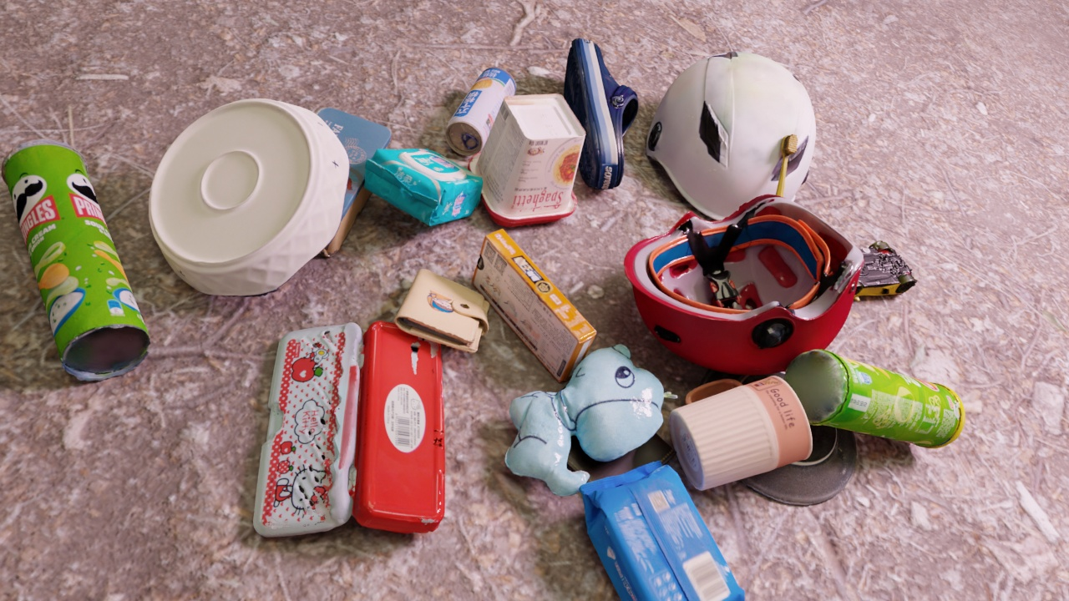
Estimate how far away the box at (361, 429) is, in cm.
66.4
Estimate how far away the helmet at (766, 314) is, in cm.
80.5
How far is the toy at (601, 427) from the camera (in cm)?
70.7
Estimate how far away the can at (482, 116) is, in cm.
97.7
